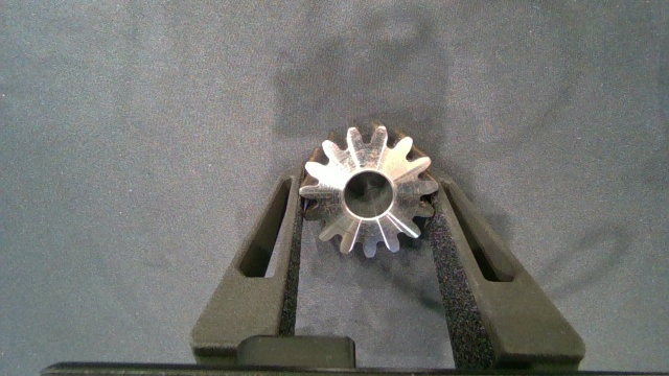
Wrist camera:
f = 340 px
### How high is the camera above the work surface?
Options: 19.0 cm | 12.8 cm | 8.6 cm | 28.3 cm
12.8 cm

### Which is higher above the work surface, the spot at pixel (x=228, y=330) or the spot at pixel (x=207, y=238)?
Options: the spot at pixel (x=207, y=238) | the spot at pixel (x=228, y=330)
the spot at pixel (x=228, y=330)

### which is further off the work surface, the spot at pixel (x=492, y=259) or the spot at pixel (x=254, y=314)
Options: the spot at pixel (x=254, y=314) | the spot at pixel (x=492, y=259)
the spot at pixel (x=254, y=314)

